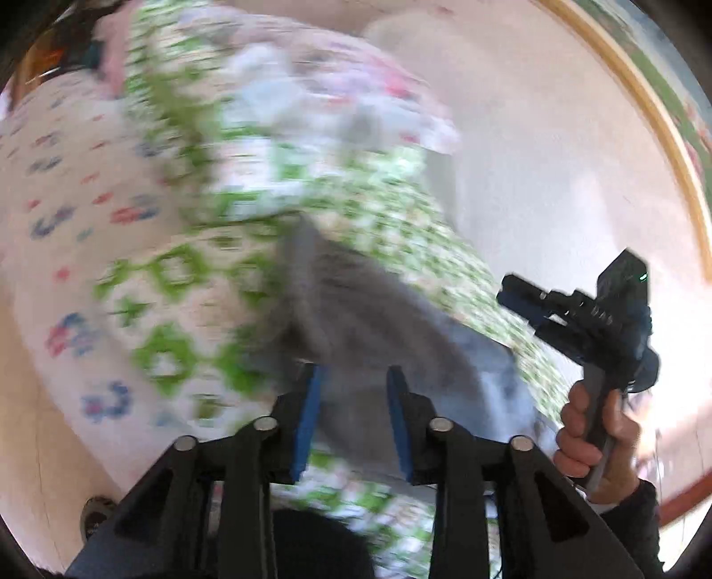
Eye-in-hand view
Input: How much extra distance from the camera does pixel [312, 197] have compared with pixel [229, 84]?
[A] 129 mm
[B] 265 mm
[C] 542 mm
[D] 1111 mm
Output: A
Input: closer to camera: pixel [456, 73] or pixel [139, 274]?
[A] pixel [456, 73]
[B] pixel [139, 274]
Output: B
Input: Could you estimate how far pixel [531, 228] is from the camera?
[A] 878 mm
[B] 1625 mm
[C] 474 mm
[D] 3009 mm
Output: C
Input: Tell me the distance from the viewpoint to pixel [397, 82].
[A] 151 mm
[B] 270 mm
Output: B
